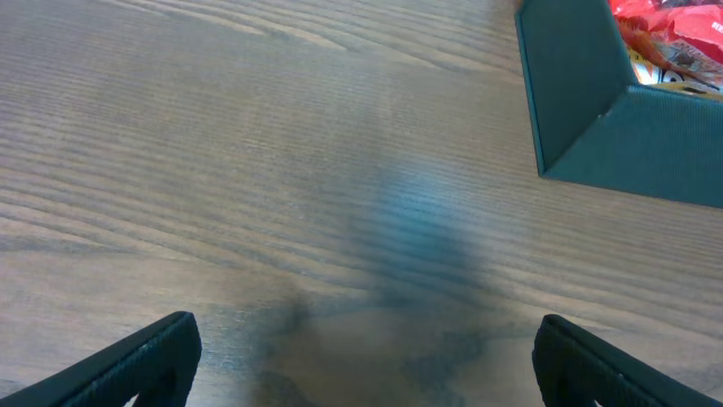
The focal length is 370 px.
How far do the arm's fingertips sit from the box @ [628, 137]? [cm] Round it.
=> 19 cm
